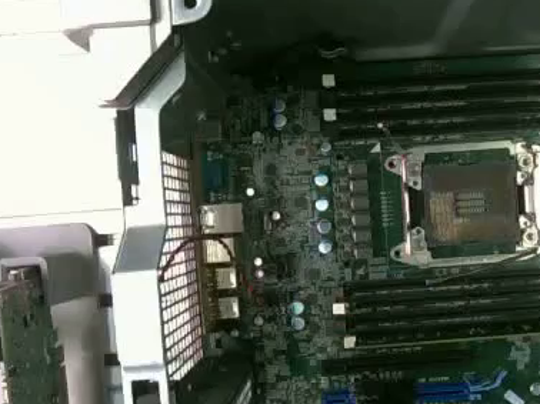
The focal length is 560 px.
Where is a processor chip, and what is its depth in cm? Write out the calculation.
Location: (472, 200)
Edge pixels: (425, 205), (516, 202)
Size in pixels = sqrt((516 - 425)^2 + (205 - 202)^2) = 91 px
Real size ≈ 5.7 cm
Depth = focal length * real size / size in pixels = 560 * 5.7 / 91 = 35.1 cm
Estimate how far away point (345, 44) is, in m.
0.322
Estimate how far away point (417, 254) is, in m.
0.351
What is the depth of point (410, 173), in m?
0.349
